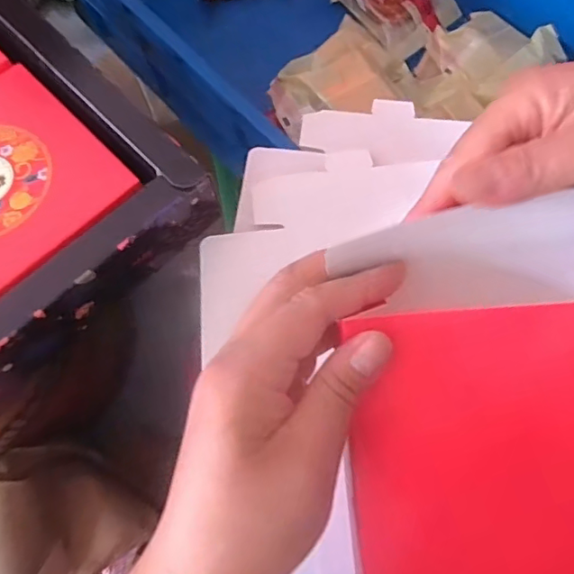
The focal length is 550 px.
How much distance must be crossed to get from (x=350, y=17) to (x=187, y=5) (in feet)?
0.622

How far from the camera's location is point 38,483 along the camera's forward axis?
60.0 centimetres

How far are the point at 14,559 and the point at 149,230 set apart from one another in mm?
387

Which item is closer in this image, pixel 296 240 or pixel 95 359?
pixel 296 240

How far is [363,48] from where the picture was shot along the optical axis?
21.64 inches

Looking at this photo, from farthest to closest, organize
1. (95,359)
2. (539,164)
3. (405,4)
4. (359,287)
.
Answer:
1. (95,359)
2. (405,4)
3. (359,287)
4. (539,164)

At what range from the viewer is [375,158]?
1.223ft

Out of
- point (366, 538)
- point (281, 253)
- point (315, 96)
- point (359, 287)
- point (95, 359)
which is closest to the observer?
point (359, 287)

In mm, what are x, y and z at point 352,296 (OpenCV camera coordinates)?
(26, 3, 216)

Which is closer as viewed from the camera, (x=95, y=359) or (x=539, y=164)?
(x=539, y=164)

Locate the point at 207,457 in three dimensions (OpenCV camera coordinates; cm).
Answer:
(-2.5, 5.4, 19.4)

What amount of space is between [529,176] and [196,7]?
550mm

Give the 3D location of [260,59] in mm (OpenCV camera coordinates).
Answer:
(-31, -278, 646)

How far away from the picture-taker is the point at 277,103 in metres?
0.522

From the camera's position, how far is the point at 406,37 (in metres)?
0.578

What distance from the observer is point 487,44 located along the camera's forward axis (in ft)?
1.717

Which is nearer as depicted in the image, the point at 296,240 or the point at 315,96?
the point at 296,240

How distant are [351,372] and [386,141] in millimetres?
225

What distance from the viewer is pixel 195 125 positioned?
548 millimetres

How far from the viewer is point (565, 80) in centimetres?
19.0

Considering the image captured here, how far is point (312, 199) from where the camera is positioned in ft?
1.192

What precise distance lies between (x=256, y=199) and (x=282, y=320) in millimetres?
177

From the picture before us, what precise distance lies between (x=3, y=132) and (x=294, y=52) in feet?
1.299
